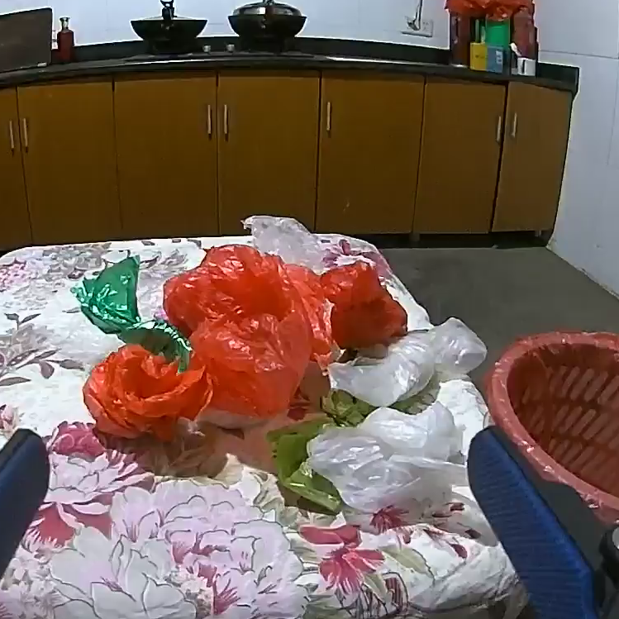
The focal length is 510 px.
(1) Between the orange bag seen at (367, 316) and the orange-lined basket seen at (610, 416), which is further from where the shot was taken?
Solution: The orange-lined basket is farther.
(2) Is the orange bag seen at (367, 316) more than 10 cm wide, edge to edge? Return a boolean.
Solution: False
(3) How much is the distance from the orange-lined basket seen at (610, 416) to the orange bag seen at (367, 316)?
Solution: 357 mm
